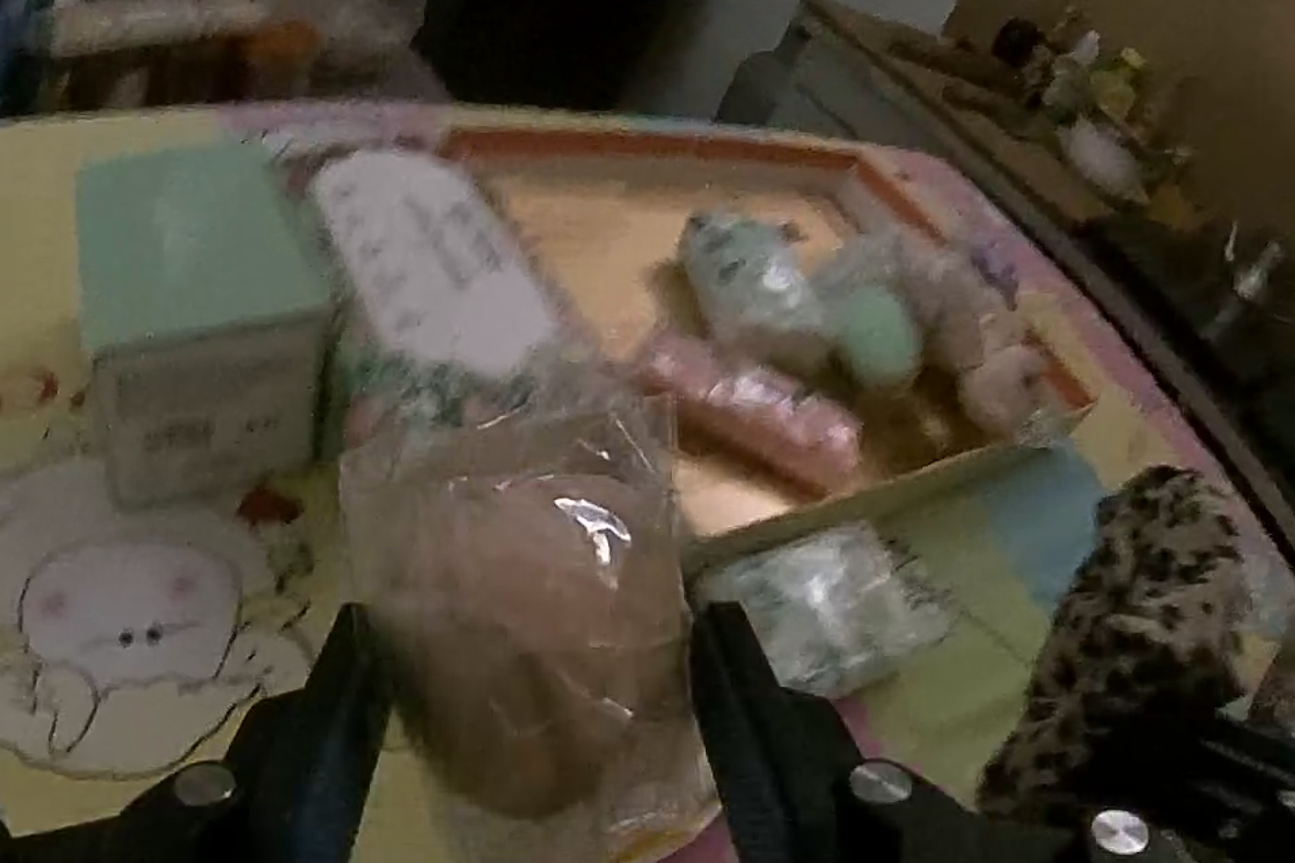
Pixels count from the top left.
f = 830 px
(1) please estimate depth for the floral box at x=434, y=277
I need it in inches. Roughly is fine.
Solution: 10 in
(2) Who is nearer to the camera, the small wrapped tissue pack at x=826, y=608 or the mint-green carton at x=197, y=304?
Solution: the mint-green carton
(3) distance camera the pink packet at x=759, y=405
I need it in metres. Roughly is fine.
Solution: 0.31 m
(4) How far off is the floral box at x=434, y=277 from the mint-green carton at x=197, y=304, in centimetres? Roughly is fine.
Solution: 7 cm
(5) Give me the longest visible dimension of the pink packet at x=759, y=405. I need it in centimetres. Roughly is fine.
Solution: 10 cm
